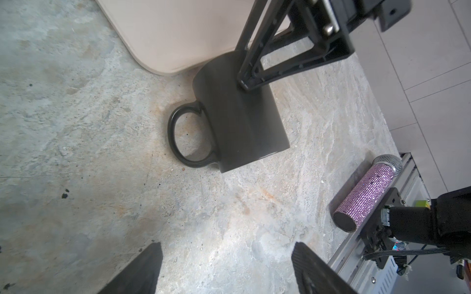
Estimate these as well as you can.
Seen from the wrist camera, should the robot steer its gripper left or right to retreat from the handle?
right

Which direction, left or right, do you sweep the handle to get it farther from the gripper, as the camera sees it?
left

